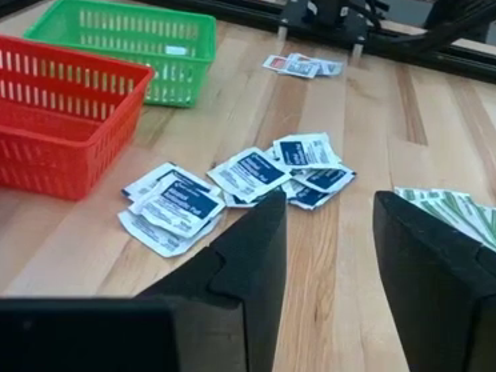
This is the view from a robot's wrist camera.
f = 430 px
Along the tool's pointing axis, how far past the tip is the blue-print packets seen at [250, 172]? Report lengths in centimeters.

about 21.1 centimeters

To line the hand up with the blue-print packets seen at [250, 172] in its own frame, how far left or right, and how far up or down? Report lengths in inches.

1.8 inches left, 3.3 inches down

